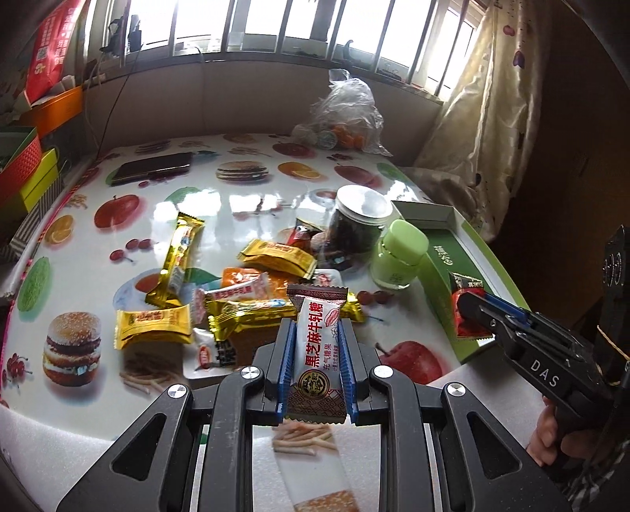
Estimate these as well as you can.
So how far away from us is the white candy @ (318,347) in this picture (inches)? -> I'd estimate 4.0 inches.
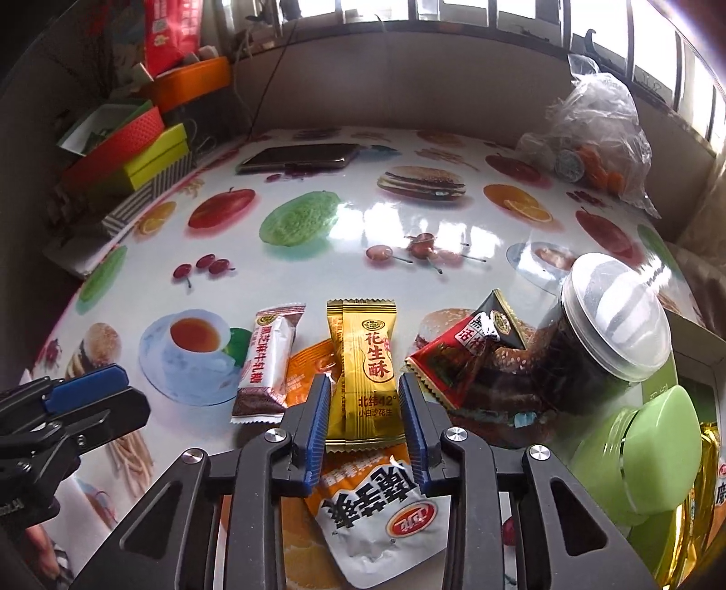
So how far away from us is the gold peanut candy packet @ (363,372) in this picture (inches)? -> I'd estimate 4.7 inches.
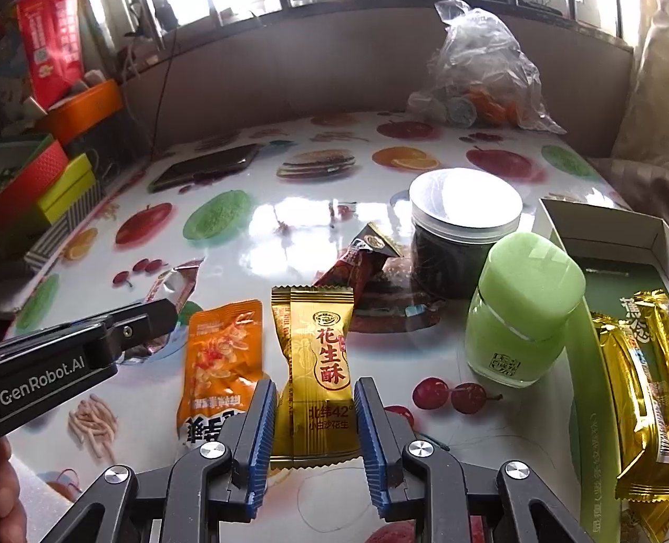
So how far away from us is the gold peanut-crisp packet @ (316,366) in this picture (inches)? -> I'd estimate 4.6 inches.
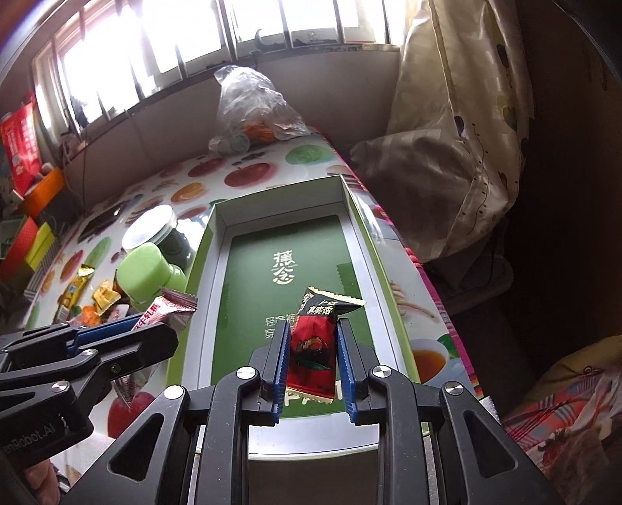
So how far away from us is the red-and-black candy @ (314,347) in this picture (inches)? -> I'd estimate 4.4 inches.
